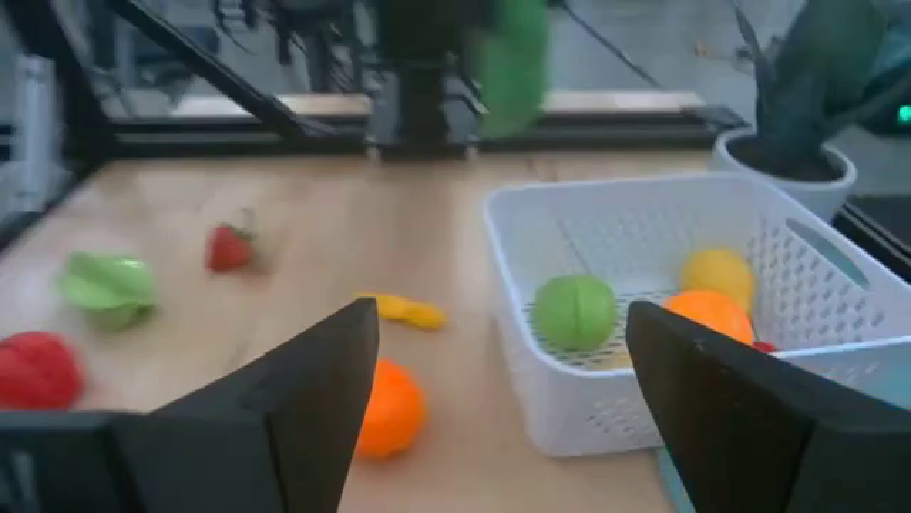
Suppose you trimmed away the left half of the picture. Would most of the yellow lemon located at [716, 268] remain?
Yes.
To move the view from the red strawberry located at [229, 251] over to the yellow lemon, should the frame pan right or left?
Right.
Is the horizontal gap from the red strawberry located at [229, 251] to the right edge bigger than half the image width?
Yes.
